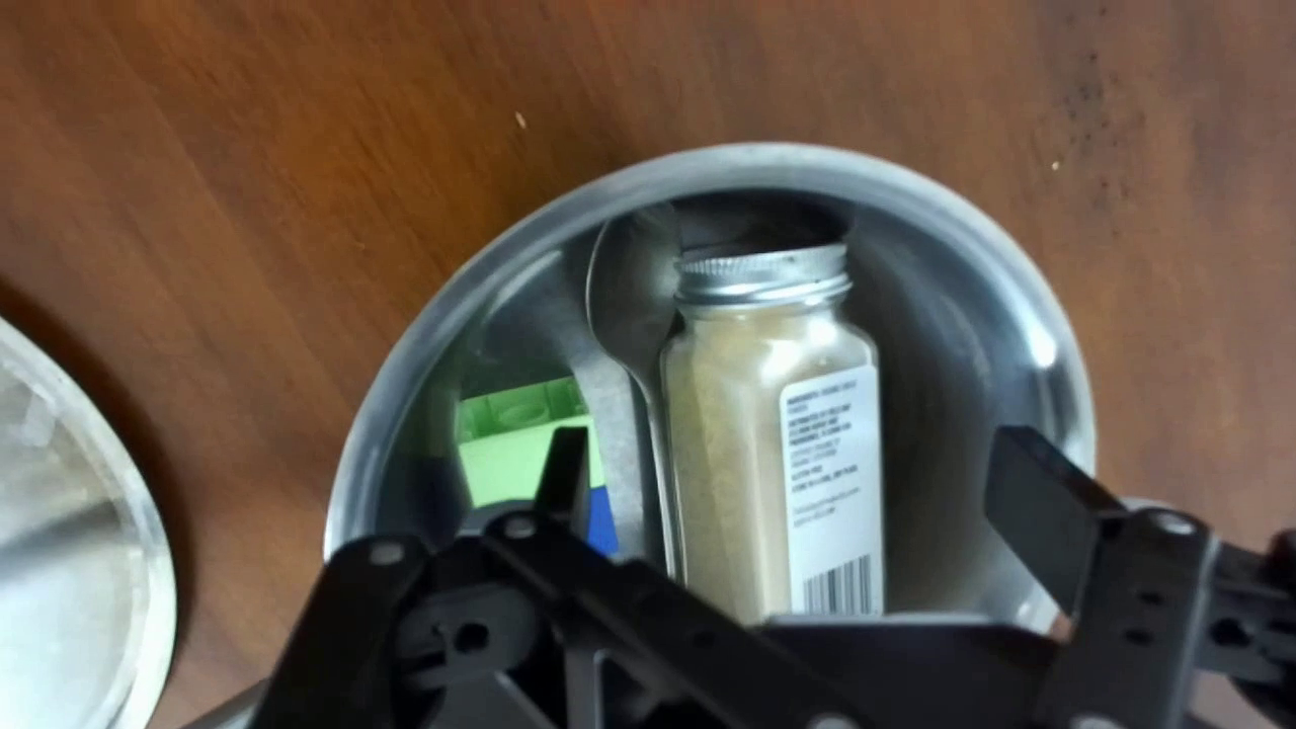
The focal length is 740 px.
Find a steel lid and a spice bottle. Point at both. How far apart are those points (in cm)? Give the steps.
Steel lid: pixel (87, 575), depth ≈ 19.3 cm
Spice bottle: pixel (766, 362), depth ≈ 16.7 cm
Gap across the image ≈ 18.1 cm
Depth gap = 19.3 - 16.7 = 2.6 cm
Straight-line distance = √(gap across the image² + depth gap²) = √(18.1² + 2.6²) = 18.3 cm
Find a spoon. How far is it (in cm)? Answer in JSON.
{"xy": [632, 332], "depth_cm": 19.4}
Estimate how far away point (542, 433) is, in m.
0.181
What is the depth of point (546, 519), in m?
0.118
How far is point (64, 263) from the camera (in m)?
0.175
